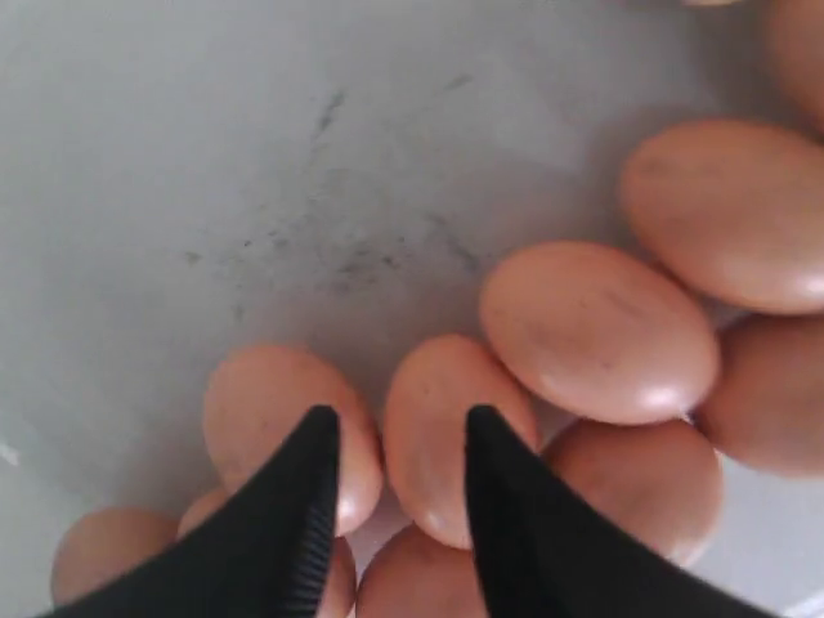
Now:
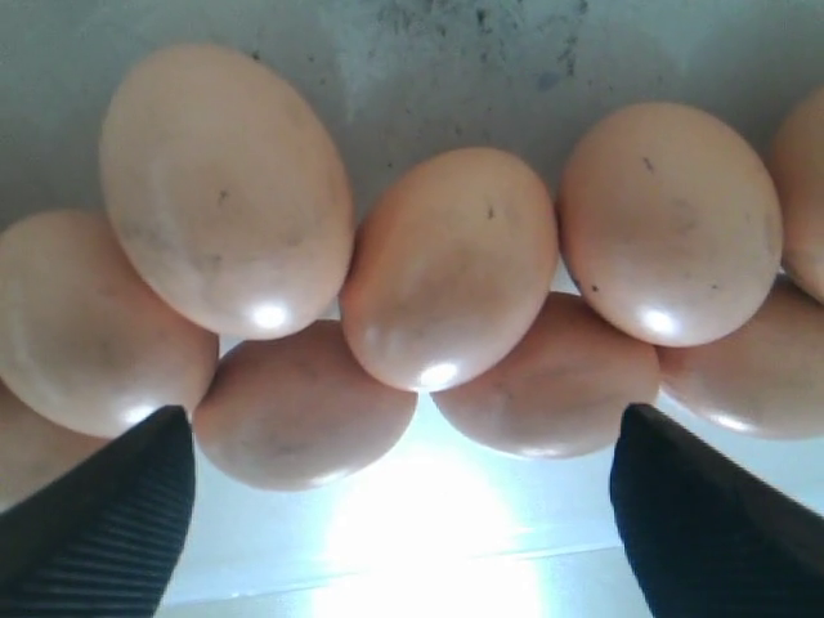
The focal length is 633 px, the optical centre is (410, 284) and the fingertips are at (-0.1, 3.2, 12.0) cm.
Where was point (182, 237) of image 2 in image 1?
[251, 460]
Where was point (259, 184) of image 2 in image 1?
[281, 414]
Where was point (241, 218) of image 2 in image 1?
[275, 435]
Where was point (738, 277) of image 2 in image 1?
[624, 350]
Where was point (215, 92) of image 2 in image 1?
[249, 372]
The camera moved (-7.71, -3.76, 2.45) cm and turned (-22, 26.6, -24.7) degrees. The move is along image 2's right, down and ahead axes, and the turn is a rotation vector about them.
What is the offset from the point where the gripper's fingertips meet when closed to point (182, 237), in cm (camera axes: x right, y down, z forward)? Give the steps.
Same point in image 1: (251, 460)
Lens distortion: small
With the camera's turn undone = (251, 460) rotated by (22, -26.6, 24.7) degrees = (-148, 47)
Disparity in x = -148 - 182 = -330 px
Pixels from centre = -148 - 410 = -558 px
Depth = (focal length · move right - pixels from centre · move ahead) / disparity = (633 · (-7.71) - (-558) · 2.45) / (-330) = (-4880.43 - (-1367.1)) / (-330) = -3513.33 / (-330) = 10.6 cm
Right of the camera = (x - centre x) · depth / focal length = (182 - 410) · 10.6 / 633 = -3.8 cm
Down from the camera = (y - centre y) · depth / focal length = (237 - 284) · 10.6 / 633 = -0.8 cm
From the fingertips = (right, down, depth) - fingertips = (-3.8, -0.8, 10.6) - (-0.1, 3.2, 12.0) = (-3.7, -4.0, -1.4) cm
If I closed now, would that point be between the fingertips? no
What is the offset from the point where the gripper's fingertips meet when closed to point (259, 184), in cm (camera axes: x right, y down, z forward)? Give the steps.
Same point in image 1: (281, 414)
Lens distortion: small
With the camera's turn undone = (281, 414) rotated by (22, -26.6, 24.7) degrees = (-85, 11)
Disparity in x = -85 - 259 = -344 px
Pixels from centre = -85 - 410 = -495 px
Depth = (focal length · move right - pixels from centre · move ahead) / disparity = (633 · (-7.71) - (-495) · 2.45) / (-344) = (-4880.43 - (-1212.75)) / (-344) = -3667.68 / (-344) = 10.7 cm
Right of the camera = (x - centre x) · depth / focal length = (259 - 410) · 10.7 / 633 = -2.6 cm
Down from the camera = (y - centre y) · depth / focal length = (184 - 284) · 10.7 / 633 = -1.7 cm
From the fingertips = (right, down, depth) - fingertips = (-2.6, -1.7, 10.7) - (-0.1, 3.2, 12.0) = (-2.5, -4.9, -1.3) cm
If I closed now, would that point be between the fingertips? no
